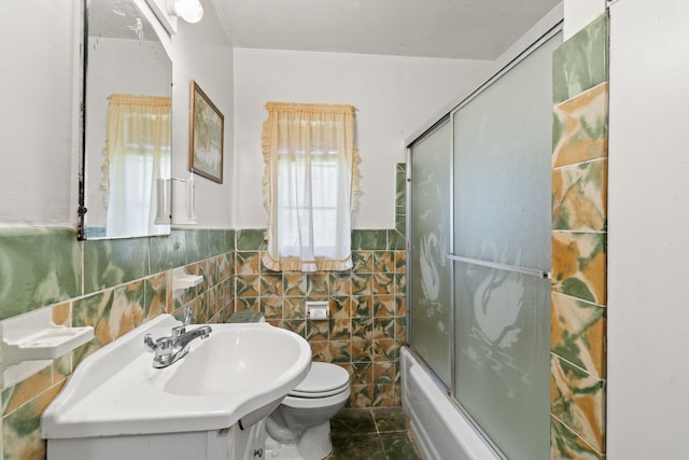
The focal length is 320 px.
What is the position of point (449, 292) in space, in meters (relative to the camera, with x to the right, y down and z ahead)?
(0.51, 0.30, 1.54)

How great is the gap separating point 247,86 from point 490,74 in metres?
1.57

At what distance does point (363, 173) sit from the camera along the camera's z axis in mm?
2182

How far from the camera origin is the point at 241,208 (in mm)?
2104

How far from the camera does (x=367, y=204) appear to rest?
86.2 inches

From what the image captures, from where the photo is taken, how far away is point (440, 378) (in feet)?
5.37

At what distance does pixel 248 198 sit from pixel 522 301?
5.57 feet

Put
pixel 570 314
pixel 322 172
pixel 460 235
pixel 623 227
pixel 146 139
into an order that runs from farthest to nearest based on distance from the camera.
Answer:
pixel 322 172 > pixel 460 235 > pixel 146 139 > pixel 570 314 > pixel 623 227

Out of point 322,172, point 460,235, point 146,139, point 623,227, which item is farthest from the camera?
point 322,172

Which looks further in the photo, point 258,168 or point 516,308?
point 258,168

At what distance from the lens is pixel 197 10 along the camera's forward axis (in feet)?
3.77

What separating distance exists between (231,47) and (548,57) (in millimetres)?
1907

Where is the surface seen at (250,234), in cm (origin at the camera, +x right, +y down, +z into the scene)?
(-63, 3, 210)

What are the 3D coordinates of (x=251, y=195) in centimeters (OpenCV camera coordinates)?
(-62, -23, 211)

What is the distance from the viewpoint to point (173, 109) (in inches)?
47.4

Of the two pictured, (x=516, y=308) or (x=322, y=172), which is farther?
(x=322, y=172)

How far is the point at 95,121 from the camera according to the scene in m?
0.75

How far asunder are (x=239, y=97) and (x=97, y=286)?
1.68 metres

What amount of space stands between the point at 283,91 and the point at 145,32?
47.1 inches

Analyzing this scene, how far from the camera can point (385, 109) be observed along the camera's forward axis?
221 centimetres

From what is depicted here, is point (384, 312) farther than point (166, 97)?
Yes

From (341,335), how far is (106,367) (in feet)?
5.02

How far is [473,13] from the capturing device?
5.87 feet
